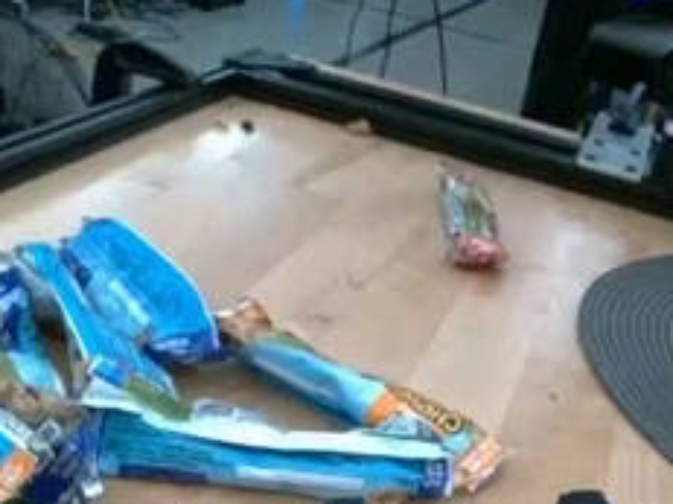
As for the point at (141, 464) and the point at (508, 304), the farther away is the point at (508, 304).
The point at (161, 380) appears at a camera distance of 355 millimetres.
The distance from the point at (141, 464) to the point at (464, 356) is 180 millimetres.
